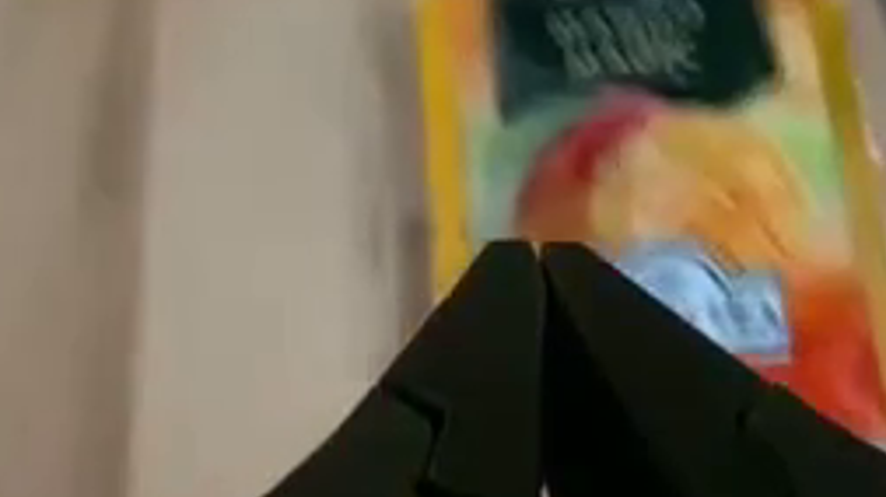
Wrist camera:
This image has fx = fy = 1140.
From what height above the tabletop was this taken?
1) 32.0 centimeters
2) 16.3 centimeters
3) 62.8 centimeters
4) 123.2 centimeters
2) 16.3 centimeters

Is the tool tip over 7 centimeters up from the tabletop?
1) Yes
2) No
2) No

